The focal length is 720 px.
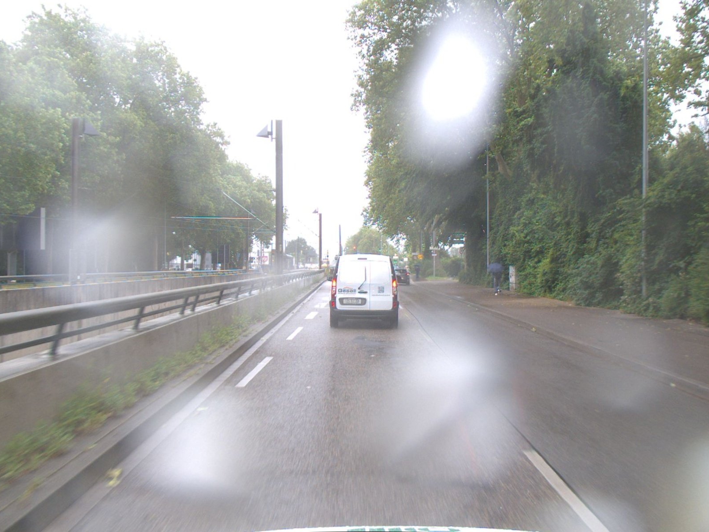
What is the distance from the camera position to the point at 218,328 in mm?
12585

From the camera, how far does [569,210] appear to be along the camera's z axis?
102ft

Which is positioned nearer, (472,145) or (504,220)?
(504,220)

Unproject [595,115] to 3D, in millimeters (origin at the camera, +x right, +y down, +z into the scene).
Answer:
(8730, -5187, 25752)

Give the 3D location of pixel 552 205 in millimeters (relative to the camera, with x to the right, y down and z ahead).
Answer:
(10713, -3150, 38498)

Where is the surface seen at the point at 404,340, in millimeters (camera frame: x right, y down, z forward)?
(1045, 1471, 14879)

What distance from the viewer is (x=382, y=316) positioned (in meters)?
17.1

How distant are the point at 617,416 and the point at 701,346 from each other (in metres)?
6.55

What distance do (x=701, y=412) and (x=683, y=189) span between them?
14.1m

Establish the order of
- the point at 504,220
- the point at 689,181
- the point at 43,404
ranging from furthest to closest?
the point at 504,220 → the point at 689,181 → the point at 43,404

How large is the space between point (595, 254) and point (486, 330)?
10765 mm

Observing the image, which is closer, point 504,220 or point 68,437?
point 68,437

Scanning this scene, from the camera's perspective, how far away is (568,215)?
100 ft

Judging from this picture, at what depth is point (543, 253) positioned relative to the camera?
120 feet

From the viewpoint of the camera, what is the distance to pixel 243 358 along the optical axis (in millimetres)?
11784

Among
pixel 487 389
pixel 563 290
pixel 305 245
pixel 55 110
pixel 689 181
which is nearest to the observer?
pixel 487 389

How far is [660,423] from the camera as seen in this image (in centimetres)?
736

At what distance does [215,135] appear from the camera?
76.5 meters

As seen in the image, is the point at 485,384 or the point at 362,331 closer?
the point at 485,384

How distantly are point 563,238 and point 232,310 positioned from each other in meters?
21.5

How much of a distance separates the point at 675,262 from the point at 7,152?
4272 cm

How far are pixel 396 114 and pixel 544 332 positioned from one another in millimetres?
30150

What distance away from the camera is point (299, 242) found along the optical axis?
1699cm
